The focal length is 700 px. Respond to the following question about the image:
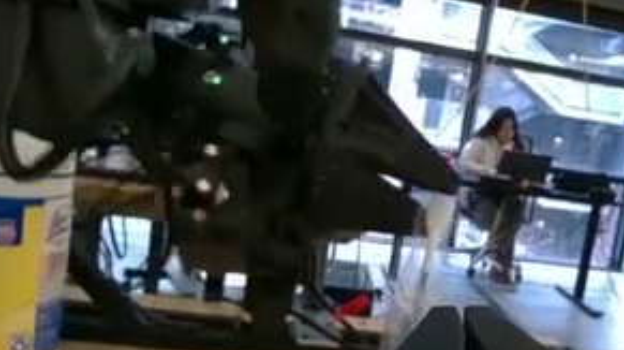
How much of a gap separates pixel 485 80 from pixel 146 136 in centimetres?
444.4

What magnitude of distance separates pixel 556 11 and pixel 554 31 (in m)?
0.124

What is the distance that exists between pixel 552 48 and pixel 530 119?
48.6 centimetres

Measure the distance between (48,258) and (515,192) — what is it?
349.5 centimetres

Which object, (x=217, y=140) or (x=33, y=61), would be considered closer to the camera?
(x=33, y=61)

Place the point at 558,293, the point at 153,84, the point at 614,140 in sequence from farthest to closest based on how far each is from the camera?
1. the point at 614,140
2. the point at 558,293
3. the point at 153,84

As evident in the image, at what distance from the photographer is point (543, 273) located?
442.2 centimetres

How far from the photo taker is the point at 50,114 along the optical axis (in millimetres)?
312

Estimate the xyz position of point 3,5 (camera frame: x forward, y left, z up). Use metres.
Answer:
(0.317, 0.127, 0.070)

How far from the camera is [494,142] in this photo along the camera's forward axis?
3961 mm

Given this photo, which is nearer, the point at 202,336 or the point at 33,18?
the point at 33,18

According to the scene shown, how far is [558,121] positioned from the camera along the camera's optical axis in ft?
15.092

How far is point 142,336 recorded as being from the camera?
0.727m

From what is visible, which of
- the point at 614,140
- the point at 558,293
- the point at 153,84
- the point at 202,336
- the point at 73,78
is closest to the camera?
the point at 73,78

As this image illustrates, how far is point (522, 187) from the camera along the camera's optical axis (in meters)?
3.825

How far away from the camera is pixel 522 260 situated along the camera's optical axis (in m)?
4.438

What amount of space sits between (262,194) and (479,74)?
4.401 meters

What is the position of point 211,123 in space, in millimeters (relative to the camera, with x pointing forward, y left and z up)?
(345, 46, 24)

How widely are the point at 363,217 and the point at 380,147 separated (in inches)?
2.00

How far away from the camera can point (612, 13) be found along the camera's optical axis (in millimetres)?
4506

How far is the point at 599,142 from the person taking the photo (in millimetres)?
4601

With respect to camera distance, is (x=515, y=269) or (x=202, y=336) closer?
(x=202, y=336)

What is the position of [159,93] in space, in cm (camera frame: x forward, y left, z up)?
(34.4, 7.0, 3.8)
